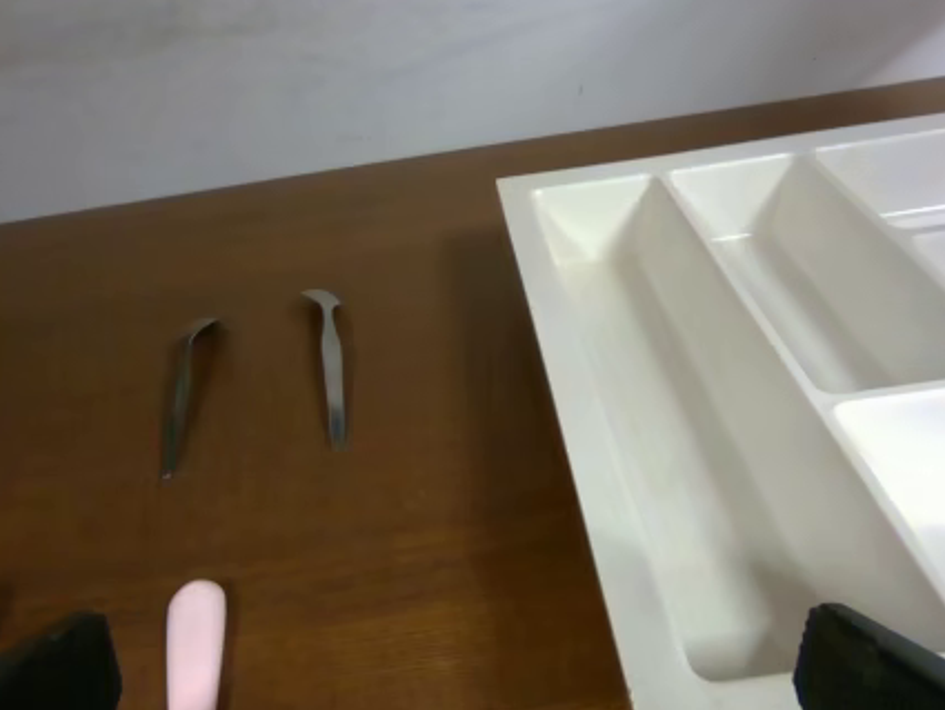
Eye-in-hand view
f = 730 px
**Panning which way, left or right, would be sensible if you want the pink handle at x=196, y=608 centred in the shot?**
left

**Which way should the camera pan to push the tray at x=852, y=308 further from the centre of the view, left or right?**
left

